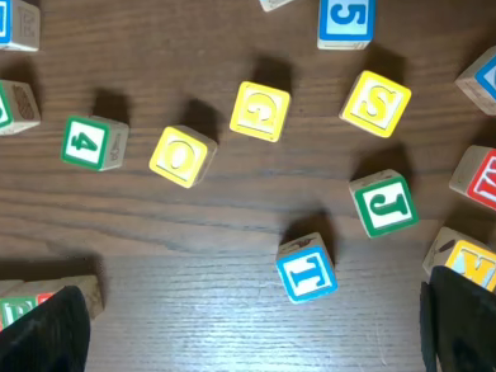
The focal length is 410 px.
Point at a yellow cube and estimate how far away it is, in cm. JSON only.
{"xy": [261, 104], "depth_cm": 24.3}
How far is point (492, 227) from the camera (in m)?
0.260
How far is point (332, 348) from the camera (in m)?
0.283
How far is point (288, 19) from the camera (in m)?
0.266
